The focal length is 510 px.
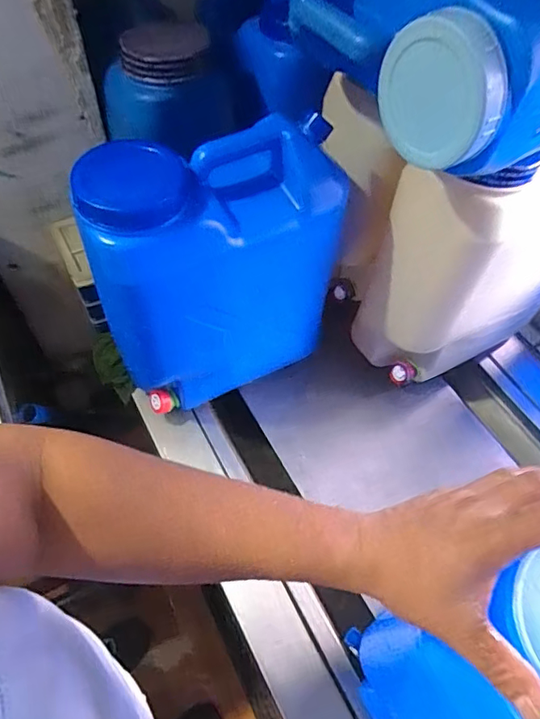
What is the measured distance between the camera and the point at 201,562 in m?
0.316

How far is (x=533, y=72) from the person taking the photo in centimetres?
42.4

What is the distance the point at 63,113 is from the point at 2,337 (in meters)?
0.498

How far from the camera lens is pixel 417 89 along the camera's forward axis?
19.09 inches

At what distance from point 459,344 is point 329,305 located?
0.872ft

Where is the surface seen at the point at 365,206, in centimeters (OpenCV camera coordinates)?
(15.5, -25.1, 85.1)

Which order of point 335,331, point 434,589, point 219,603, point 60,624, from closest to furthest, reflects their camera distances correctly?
point 434,589
point 60,624
point 335,331
point 219,603

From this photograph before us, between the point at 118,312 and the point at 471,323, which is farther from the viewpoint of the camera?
the point at 471,323

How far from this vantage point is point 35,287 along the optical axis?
38.80 inches

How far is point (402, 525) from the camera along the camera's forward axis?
0.332m

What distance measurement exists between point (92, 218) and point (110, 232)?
0.077 feet

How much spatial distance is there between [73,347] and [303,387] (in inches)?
21.68

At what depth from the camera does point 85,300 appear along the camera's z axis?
876 mm

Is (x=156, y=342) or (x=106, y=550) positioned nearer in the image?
(x=106, y=550)

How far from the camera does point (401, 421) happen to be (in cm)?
87.2

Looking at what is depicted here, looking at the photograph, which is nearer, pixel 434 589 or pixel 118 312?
pixel 434 589

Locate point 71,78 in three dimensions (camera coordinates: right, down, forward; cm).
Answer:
(-30.1, -42.3, 75.9)

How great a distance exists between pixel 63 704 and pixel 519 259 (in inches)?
26.91

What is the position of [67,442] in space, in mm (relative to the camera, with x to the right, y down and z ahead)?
(-132, 54, 323)

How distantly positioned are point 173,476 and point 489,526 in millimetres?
196

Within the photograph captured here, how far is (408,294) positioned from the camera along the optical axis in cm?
73.3

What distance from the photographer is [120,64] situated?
754 millimetres

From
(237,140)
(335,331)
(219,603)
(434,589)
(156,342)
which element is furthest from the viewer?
(219,603)
